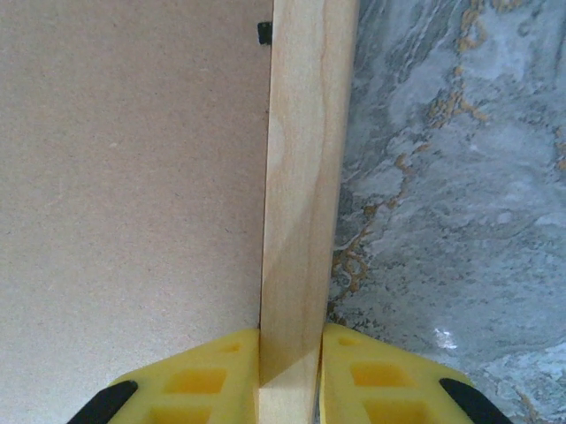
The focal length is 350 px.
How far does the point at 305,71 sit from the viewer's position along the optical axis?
0.073m

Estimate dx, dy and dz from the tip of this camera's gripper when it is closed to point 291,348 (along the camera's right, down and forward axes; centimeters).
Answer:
(0.1, -0.1, -0.7)

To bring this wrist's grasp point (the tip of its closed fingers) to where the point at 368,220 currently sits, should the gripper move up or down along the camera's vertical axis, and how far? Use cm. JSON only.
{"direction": "up", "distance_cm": 3.3}

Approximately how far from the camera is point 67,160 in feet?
0.334

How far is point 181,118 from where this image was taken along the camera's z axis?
0.092 metres

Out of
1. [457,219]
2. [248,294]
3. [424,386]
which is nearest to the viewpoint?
[424,386]

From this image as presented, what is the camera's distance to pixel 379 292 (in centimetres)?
9.2

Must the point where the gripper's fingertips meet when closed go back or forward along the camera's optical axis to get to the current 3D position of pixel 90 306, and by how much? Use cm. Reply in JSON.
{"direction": "forward", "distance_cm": 2.1}

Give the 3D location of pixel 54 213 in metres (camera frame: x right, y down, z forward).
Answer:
(-0.072, 0.000, 0.107)

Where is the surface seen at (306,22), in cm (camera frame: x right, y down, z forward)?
(0.5, -3.9, 7.1)

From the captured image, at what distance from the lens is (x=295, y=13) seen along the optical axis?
0.070 meters

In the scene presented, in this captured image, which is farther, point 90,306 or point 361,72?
point 90,306

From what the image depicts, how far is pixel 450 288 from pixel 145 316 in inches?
3.59

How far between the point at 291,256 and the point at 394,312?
34 millimetres

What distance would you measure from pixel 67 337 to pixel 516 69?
5.98 inches

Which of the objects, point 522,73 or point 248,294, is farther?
point 248,294

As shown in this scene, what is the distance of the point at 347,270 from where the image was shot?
9.2cm

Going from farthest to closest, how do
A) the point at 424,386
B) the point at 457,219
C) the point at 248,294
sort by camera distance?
the point at 248,294 > the point at 457,219 > the point at 424,386

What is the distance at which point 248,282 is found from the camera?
101 millimetres

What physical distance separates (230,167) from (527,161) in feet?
0.229

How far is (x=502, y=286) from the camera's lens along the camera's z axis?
0.274 feet

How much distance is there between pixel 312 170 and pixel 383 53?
1.17 inches

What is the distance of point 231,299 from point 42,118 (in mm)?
77

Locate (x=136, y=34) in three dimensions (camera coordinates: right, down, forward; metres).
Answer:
(-0.038, -0.046, 0.088)

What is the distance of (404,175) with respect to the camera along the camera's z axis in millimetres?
81

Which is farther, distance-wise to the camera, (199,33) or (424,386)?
(199,33)

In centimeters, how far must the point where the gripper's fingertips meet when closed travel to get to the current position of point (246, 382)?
2.8
